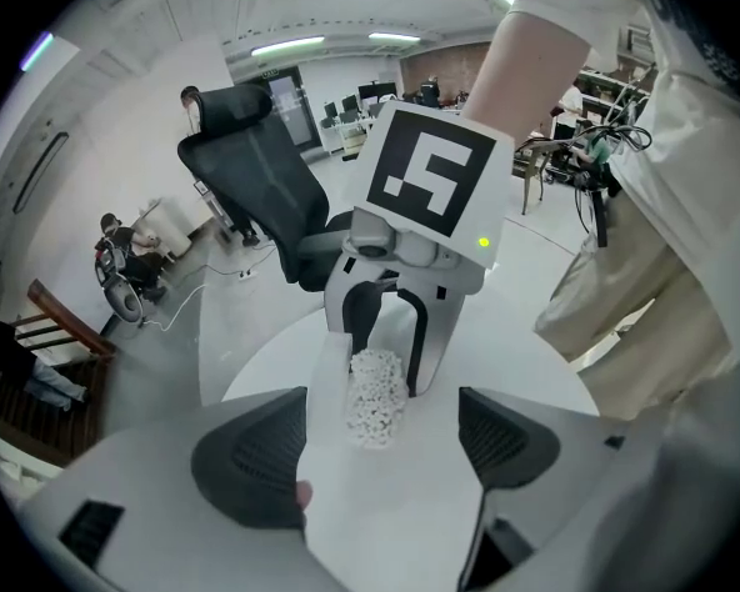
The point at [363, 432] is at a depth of 0.120 metres.
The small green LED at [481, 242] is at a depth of 0.097 metres.
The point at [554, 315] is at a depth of 0.379 metres.
